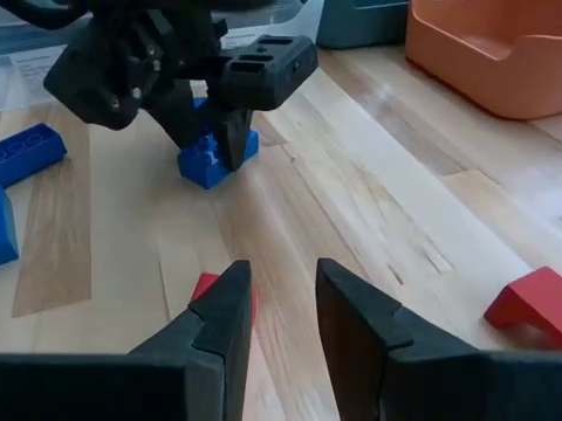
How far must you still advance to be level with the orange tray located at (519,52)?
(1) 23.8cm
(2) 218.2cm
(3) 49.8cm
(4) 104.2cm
1
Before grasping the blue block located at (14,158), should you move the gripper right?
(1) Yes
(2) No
2
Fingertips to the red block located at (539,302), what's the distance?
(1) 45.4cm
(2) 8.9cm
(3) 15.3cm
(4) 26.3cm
3
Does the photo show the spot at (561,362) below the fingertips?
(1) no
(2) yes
2
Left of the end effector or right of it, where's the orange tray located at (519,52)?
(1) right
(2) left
1
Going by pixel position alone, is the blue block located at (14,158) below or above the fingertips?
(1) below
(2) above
2
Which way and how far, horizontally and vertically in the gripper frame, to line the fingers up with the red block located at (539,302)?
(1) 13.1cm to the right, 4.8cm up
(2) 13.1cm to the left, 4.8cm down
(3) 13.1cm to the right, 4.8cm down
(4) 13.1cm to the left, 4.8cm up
3
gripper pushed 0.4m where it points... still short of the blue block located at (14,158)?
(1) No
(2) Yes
1
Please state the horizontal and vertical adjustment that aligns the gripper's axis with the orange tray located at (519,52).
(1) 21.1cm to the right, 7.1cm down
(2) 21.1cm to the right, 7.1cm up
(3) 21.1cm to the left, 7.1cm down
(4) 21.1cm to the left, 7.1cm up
2
